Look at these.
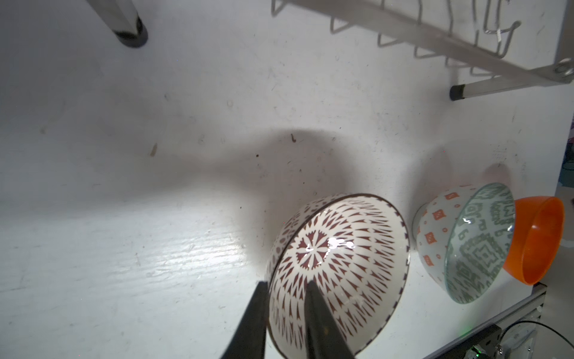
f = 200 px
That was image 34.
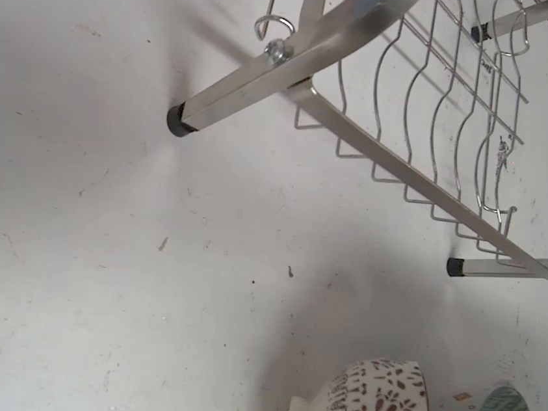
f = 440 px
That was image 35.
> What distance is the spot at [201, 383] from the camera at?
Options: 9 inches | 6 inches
9 inches
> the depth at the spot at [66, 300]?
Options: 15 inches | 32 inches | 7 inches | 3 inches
7 inches
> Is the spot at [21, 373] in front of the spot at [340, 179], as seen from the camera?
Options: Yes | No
Yes
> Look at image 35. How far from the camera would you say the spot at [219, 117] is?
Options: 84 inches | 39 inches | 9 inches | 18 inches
9 inches
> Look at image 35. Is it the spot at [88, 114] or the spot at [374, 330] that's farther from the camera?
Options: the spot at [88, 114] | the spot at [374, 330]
the spot at [374, 330]
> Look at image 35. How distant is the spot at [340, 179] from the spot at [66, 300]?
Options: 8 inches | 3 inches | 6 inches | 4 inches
8 inches
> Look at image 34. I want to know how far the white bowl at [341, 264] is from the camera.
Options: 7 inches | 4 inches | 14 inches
7 inches
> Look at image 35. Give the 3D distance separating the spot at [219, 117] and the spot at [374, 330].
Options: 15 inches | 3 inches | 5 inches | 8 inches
8 inches
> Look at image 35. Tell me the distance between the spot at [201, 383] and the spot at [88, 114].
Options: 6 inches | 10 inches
6 inches
